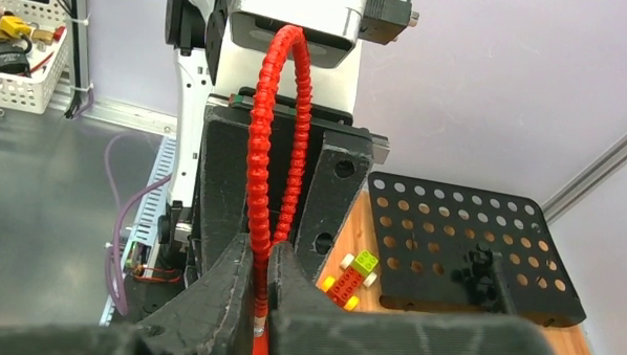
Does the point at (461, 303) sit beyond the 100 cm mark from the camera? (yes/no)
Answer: no
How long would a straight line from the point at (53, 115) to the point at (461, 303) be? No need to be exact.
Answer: about 79 cm
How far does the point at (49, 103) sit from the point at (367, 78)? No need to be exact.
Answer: about 58 cm
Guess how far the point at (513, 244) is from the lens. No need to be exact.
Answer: about 89 cm
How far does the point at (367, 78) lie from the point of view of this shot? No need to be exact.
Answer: about 81 cm
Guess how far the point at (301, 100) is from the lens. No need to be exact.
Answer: about 16 cm
